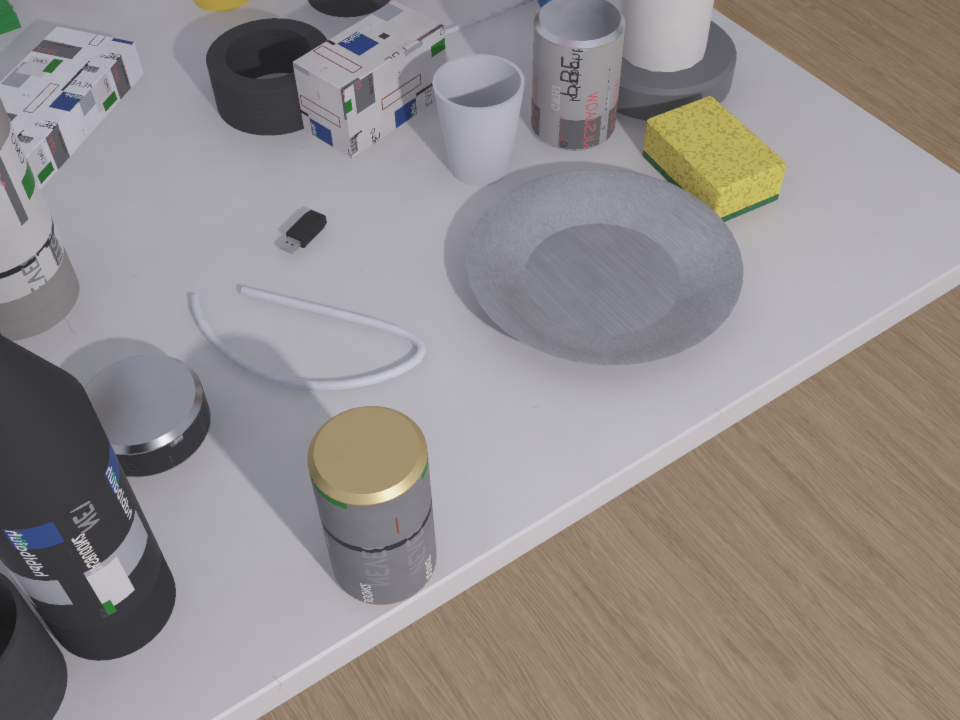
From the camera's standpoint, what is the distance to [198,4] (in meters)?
1.090

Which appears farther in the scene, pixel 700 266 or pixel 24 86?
pixel 24 86

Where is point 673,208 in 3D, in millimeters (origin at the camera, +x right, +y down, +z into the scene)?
(155, -121, 870)

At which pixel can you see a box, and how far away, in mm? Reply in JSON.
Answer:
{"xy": [66, 93], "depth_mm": 945}

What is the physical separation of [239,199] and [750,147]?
0.422m

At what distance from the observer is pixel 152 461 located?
0.716 metres

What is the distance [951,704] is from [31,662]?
1402mm

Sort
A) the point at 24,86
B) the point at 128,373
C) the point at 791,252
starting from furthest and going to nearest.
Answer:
the point at 24,86
the point at 791,252
the point at 128,373

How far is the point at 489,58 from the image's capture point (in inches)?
34.88

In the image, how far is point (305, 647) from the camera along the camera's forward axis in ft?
2.137

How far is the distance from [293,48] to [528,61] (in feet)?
0.717

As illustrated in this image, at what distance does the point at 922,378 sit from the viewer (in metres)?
1.972

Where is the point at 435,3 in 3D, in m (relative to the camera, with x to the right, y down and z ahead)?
(-0.045, -0.358, 1.091)

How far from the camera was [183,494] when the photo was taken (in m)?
0.722

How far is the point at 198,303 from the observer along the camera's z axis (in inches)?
32.47

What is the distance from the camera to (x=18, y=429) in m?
0.497

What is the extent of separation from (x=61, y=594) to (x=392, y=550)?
0.179 meters

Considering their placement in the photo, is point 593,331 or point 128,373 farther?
point 593,331
